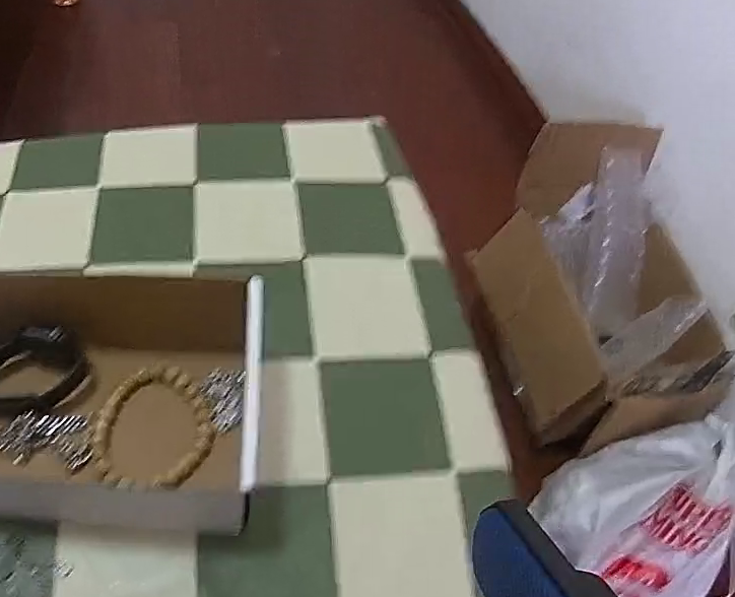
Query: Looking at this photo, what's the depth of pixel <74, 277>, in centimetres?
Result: 31.5cm.
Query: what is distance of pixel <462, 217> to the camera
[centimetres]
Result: 116.7cm.
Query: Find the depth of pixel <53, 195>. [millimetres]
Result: 438mm.
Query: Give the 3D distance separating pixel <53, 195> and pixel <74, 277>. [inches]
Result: 6.4in.
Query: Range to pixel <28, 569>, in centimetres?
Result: 27.8cm.
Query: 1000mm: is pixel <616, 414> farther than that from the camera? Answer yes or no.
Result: No.
